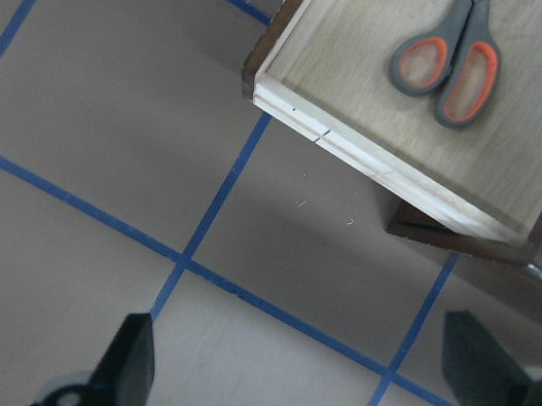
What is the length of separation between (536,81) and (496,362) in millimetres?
305

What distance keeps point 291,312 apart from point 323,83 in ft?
0.79

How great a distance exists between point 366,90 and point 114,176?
25.0 centimetres

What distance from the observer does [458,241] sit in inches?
14.09

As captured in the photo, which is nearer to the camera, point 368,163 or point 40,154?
point 368,163

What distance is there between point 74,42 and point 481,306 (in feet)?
1.58

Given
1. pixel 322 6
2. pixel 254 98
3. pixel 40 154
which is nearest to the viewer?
pixel 322 6

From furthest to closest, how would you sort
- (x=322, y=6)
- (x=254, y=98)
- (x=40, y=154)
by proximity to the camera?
(x=40, y=154) → (x=254, y=98) → (x=322, y=6)

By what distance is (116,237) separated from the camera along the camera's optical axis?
1.464 feet

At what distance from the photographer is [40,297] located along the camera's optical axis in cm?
43.8

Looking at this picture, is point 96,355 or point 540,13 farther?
point 96,355

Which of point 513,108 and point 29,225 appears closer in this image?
point 513,108

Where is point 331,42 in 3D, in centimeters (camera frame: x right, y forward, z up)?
(4.1, 32.1, 10.9)

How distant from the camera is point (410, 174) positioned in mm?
318

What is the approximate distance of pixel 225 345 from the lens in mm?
462

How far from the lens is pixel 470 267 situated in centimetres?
49.5

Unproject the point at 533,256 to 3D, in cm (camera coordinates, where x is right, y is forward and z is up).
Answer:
(16.2, 29.8, -3.3)

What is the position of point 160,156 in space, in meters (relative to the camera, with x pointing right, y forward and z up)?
(-0.105, 0.450, 0.044)

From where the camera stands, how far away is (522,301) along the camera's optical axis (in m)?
0.50

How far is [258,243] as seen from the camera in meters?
0.46

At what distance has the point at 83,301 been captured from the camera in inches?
17.45

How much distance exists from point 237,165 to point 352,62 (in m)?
0.17

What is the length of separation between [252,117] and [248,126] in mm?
10
